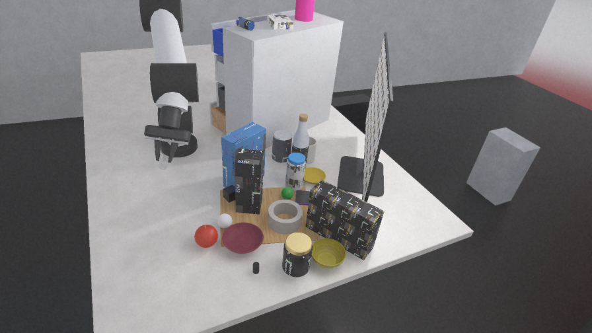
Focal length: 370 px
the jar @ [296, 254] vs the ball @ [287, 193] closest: The jar.
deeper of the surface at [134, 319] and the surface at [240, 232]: The surface at [240, 232].
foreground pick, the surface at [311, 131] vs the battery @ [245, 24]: The battery @ [245, 24].
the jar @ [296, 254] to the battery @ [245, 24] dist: 80.7cm.
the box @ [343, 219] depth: 105.1cm.
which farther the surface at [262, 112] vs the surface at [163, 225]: The surface at [262, 112].
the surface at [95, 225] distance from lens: 110.7cm.
